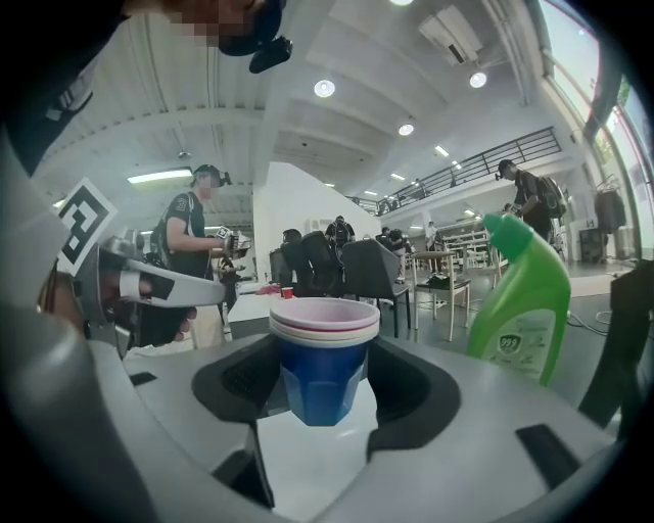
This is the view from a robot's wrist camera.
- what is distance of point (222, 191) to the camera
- 285.3 cm
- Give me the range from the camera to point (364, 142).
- 592.8 cm
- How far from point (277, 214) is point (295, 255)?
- 198.6 cm
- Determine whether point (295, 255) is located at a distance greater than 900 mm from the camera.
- yes
